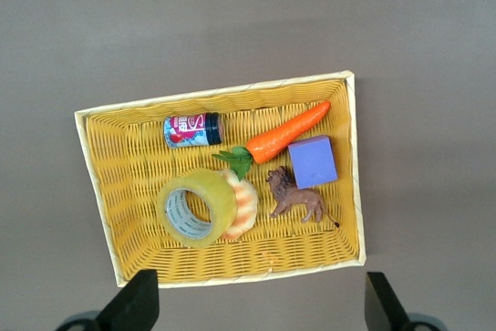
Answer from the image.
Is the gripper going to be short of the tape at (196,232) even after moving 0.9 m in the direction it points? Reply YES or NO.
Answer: NO
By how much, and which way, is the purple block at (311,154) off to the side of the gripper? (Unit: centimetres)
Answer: right: 4.7 cm
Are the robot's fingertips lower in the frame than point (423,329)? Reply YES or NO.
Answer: NO
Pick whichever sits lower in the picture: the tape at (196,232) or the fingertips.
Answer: the fingertips
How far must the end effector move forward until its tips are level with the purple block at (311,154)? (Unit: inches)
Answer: 13.6 in
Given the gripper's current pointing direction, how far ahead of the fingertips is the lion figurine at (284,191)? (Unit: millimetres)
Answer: 379 mm
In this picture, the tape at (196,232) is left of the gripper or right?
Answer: left
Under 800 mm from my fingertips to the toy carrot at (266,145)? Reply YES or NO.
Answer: YES
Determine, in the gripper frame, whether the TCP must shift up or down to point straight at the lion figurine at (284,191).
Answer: down
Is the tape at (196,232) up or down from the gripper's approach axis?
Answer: down
